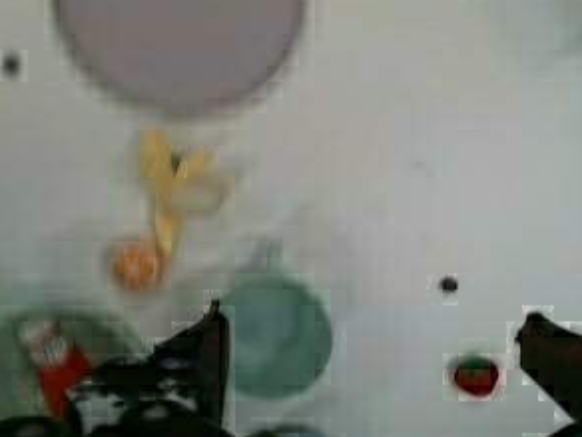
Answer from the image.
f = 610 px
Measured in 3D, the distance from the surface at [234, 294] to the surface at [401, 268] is 171 millimetres.
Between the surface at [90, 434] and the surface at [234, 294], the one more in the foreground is the surface at [90, 434].
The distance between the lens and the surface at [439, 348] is 627 millimetres.
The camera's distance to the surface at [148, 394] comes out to 106 millimetres.
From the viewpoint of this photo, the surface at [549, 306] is 634 millimetres away.
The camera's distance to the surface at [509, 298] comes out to 631 millimetres.
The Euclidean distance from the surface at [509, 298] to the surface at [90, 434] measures 588 millimetres.
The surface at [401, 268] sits 627 millimetres from the camera.
